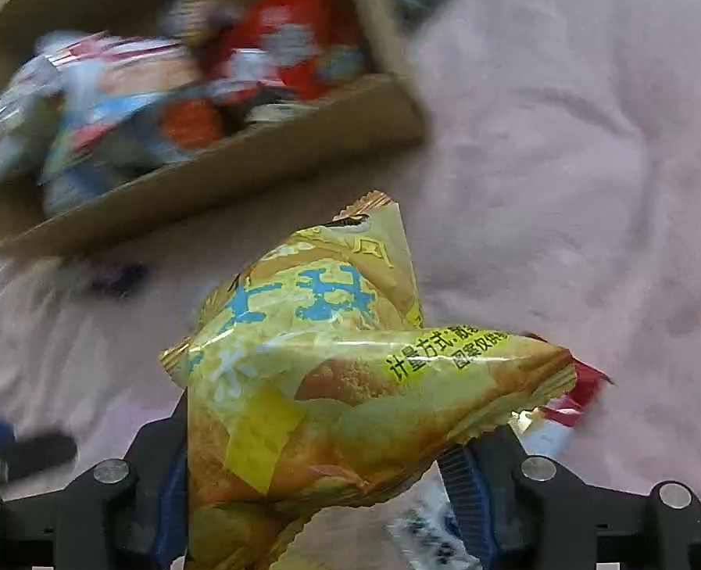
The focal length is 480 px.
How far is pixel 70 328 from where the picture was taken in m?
0.292

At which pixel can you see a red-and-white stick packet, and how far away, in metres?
[437,550], 0.158 metres

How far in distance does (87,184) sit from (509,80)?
0.260 meters

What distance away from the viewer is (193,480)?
0.081 m

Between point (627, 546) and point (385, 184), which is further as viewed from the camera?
point (385, 184)

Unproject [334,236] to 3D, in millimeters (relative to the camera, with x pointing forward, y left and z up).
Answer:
(109, 4, 11)

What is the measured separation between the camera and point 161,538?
66 millimetres

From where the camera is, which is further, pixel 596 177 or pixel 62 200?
pixel 62 200

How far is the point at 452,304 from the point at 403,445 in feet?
0.446

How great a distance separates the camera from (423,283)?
8.51 inches

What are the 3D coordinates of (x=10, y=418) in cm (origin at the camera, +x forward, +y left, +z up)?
(29.4, 25.9, -10.8)

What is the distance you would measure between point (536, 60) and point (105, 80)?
0.227 metres

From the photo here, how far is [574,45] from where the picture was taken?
0.217m

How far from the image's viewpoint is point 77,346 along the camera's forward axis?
284mm

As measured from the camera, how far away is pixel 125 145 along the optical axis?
0.729 feet

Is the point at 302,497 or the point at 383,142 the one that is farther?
the point at 383,142

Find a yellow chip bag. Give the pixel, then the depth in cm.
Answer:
(344, 401), 7.8 cm

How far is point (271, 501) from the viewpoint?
7.7cm

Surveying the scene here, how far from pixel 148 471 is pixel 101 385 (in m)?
0.223
